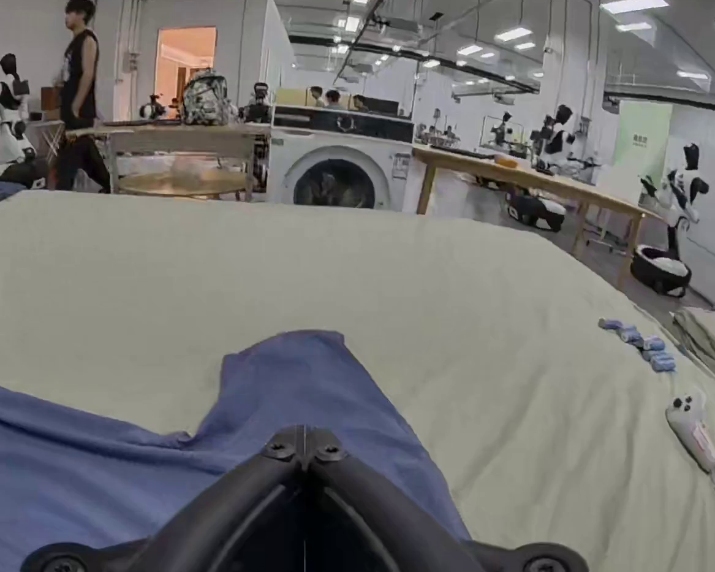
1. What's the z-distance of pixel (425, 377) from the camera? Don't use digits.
Thirty-seven centimetres.
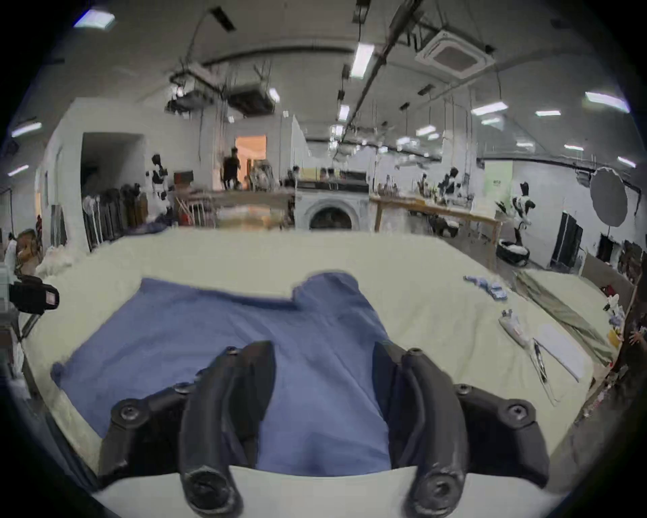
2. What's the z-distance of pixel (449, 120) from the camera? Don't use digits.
Four hundred forty-three centimetres.
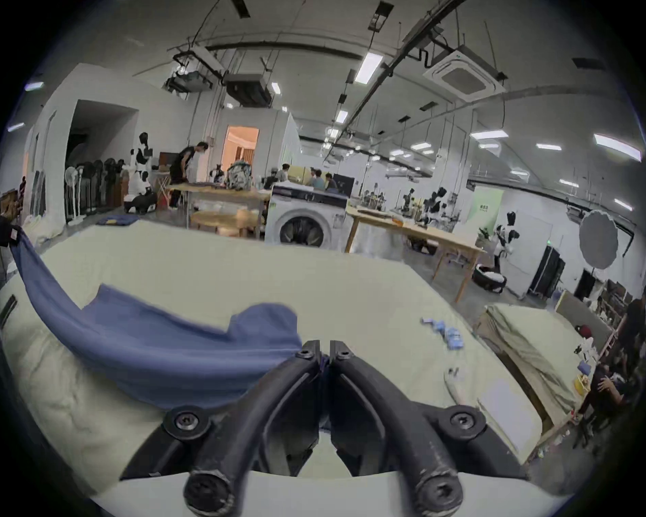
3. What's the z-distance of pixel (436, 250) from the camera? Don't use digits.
Three hundred ninety centimetres.
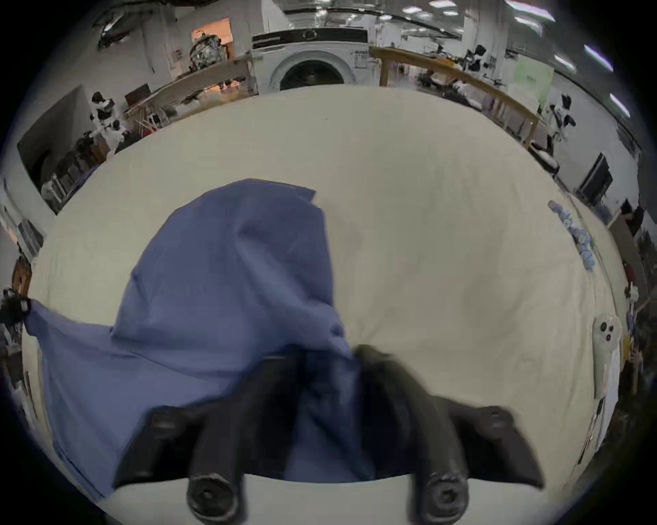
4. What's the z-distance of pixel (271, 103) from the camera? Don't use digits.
Thirty-four centimetres.
